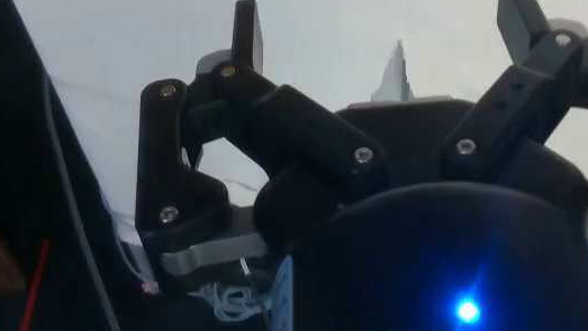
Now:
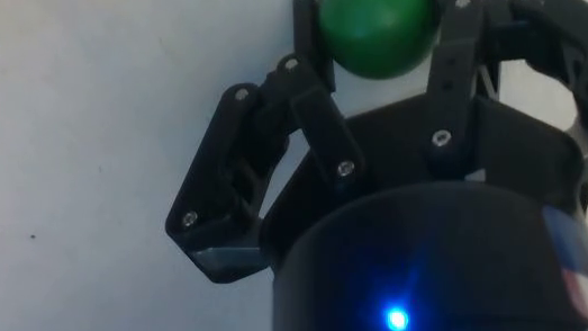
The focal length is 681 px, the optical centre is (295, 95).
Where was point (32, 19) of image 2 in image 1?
out of view
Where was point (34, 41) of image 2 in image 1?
out of view
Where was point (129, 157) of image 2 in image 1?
out of view
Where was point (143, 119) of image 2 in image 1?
out of view
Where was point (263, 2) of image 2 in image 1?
out of view
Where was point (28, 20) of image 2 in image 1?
out of view
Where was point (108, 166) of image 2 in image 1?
out of view
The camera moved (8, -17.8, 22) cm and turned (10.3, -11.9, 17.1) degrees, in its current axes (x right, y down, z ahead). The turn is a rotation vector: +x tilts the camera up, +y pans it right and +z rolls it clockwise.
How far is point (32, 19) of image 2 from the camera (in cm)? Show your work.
Same point in image 1: out of view, so can't triangulate
Depth by eye ≈ 25.7 cm
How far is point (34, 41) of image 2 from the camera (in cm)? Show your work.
Same point in image 1: out of view, so can't triangulate
Depth by eye ≈ 26.3 cm
